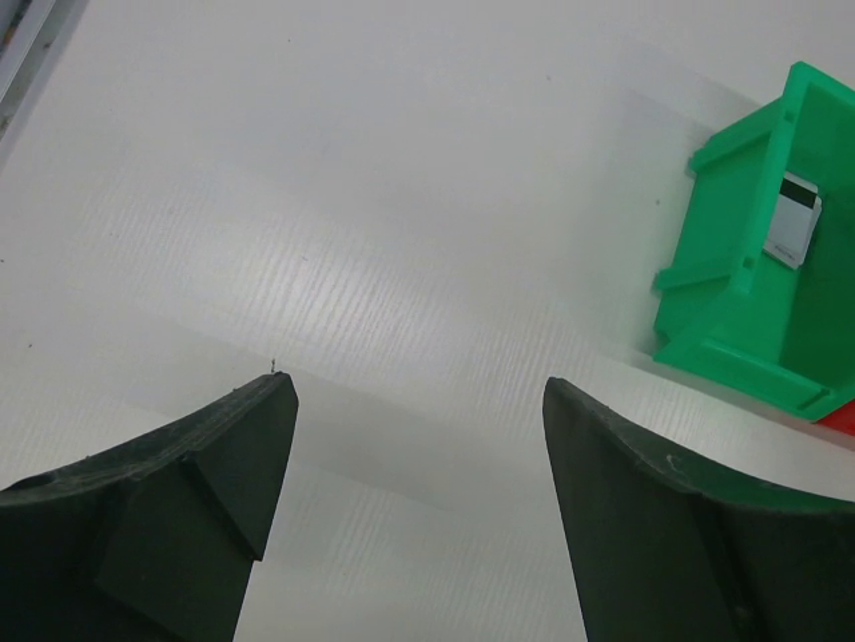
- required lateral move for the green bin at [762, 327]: right
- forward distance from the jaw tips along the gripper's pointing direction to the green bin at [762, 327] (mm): 148
